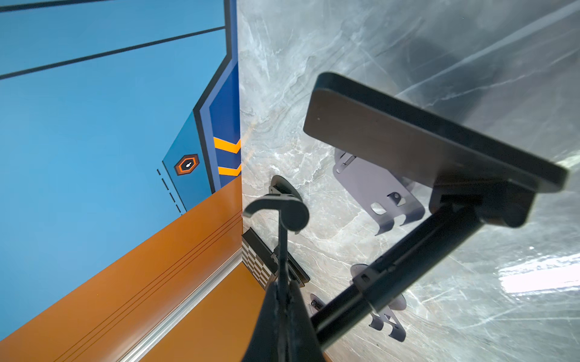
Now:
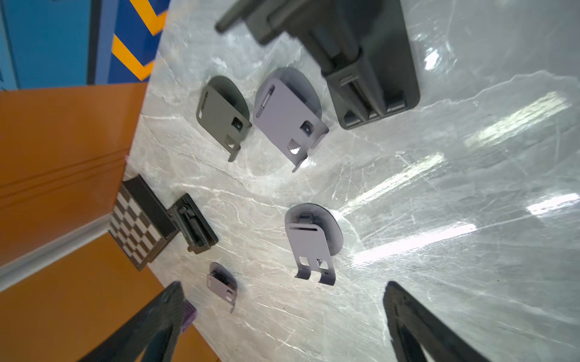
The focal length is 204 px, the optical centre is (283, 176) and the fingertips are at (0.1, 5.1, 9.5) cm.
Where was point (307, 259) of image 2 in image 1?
[377, 312]
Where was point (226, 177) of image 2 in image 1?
[301, 236]
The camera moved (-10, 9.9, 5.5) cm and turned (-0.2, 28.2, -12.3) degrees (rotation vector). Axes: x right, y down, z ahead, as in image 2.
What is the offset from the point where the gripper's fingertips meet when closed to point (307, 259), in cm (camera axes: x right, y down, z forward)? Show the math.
Match in image 1: (377, 312)
Lens distortion: small
Corrected for the turn = (377, 312) rotated by (0.2, -28.2, 12.3) degrees = (243, 308)
Shift in x = 243 − 307 = -64 px
Pixels from centre = 243 − 283 = -40 px
Depth = (focal length × move right − pixels from centre × move ahead) / shift = (204 × (-10) − (-40) × 5.5) / (-64) = (-2040 − (-220)) / (-64) = -1820 / (-64) = 28.4 cm
Right of the camera ≈ 3.3 cm
Down from the camera ≈ 10.8 cm
Offset = (right, down, depth) − fingertips = (3.3, 10.8, 28.4) − (0.1, 5.1, 9.5) = (3.2, 5.7, 18.9) cm
Between the fingers? no
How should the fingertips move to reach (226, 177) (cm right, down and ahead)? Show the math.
Match in image 1: (301, 236)
Lens distortion: small, but non-square pixels can throw off triangulation
Depth ≈ 33.9 cm
Right of the camera = (x − centre x) × depth / focal length = (226 − 283) × 33.9 / 204 = -9.5 cm
Down from the camera = (y − centre y) × depth / focal length = (177 − 176) × 33.9 / 204 = 0.2 cm
Offset = (right, down, depth) − fingertips = (-9.5, 0.2, 33.9) − (0.1, 5.1, 9.5) = (-9.6, -4.9, 24.4) cm
Between the fingers? no
